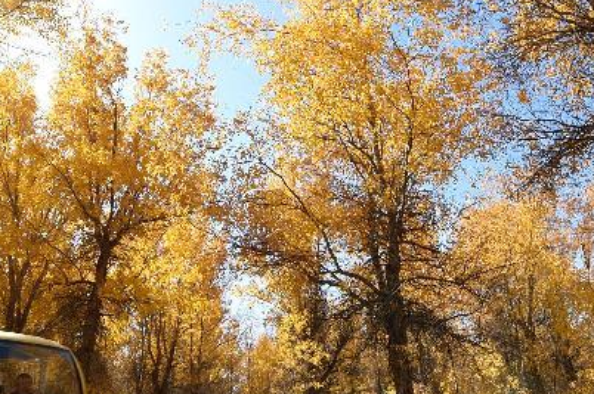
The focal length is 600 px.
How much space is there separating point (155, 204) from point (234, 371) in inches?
482

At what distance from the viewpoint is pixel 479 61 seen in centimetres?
863

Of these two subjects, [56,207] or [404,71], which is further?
[56,207]

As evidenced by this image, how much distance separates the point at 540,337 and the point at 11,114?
1889cm

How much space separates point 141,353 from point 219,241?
11537mm

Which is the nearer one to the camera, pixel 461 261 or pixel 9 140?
pixel 461 261

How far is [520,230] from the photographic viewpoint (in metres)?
17.2

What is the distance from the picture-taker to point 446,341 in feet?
31.6

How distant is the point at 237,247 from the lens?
34.7 ft

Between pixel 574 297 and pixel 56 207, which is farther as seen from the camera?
pixel 574 297

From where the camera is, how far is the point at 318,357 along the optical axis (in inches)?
498

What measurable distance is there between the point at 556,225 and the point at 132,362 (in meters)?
16.9

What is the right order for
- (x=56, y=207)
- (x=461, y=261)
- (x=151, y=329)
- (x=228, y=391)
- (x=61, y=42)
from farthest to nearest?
(x=228, y=391) > (x=151, y=329) > (x=56, y=207) > (x=461, y=261) > (x=61, y=42)

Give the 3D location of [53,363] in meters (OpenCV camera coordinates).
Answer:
(-3.03, 2.07, 7.20)

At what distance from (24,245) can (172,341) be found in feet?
21.5

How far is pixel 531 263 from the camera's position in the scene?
17457mm

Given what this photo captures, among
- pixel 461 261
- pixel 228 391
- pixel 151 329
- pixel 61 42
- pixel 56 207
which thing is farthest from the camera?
pixel 228 391

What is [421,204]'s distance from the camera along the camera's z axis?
408 inches

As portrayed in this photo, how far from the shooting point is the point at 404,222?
10.3 m

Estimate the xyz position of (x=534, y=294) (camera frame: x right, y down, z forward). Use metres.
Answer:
(7.91, 3.29, 20.91)

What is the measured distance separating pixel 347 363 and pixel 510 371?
7855 mm

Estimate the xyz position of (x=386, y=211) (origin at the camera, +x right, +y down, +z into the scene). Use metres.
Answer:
(1.46, 0.25, 10.18)

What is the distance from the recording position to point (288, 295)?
12625mm
